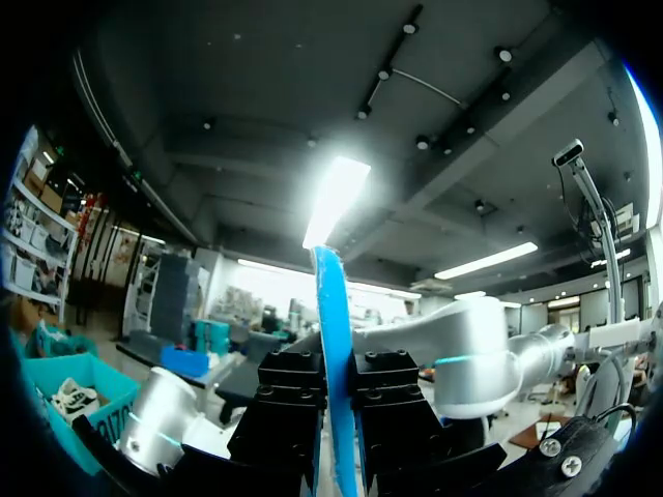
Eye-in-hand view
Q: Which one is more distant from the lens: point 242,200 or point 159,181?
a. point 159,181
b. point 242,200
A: b.
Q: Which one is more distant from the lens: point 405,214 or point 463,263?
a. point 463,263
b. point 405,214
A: a.
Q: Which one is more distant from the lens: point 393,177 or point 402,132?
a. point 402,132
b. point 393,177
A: b.
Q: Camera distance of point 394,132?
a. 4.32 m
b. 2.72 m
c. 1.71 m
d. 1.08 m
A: c.
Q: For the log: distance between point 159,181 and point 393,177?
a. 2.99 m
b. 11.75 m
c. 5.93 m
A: a.
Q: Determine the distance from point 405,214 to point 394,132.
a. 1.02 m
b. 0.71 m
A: a.
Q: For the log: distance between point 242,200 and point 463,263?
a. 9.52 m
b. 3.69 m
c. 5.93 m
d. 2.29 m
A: b.
